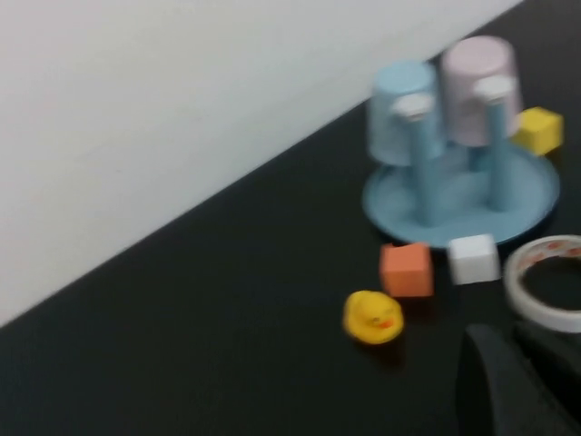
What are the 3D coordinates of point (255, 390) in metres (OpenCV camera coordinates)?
(-0.033, 0.150, 0.498)

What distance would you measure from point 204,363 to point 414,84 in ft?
1.096

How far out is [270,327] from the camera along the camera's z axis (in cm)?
55.2

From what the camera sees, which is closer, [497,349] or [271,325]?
[497,349]

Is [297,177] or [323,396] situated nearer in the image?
[323,396]

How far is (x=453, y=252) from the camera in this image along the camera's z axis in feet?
1.719

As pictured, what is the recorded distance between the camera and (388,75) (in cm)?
55.2

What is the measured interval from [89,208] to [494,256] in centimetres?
45.9

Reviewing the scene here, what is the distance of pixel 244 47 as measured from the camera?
2.316ft

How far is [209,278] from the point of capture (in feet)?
2.070

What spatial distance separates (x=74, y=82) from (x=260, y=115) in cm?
25.4

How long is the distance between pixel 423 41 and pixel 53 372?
72.6cm

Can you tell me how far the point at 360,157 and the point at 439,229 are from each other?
7.74 inches

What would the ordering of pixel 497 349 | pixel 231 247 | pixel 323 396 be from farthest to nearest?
pixel 231 247 → pixel 323 396 → pixel 497 349

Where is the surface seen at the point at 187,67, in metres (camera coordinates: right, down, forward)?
(-0.127, -0.188, 0.669)

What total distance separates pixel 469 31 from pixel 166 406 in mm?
805

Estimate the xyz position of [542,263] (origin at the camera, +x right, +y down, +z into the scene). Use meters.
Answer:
(0.238, 0.039, 0.532)

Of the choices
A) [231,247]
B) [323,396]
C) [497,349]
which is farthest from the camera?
[231,247]

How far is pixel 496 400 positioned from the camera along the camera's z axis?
8.6cm

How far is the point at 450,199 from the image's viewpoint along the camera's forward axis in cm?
62.9

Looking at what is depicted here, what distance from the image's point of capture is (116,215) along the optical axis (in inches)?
27.29

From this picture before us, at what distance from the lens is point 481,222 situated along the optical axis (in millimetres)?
589

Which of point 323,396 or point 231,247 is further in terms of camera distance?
point 231,247
